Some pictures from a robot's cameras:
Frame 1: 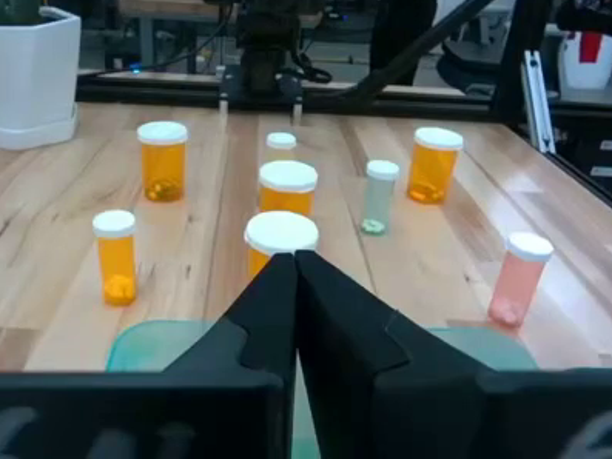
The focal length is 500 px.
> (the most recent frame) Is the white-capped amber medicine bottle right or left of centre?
left
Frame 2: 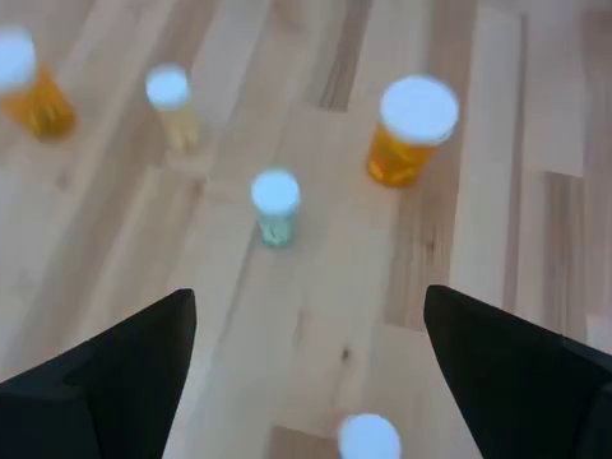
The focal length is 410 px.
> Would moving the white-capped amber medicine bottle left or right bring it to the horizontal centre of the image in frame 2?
left
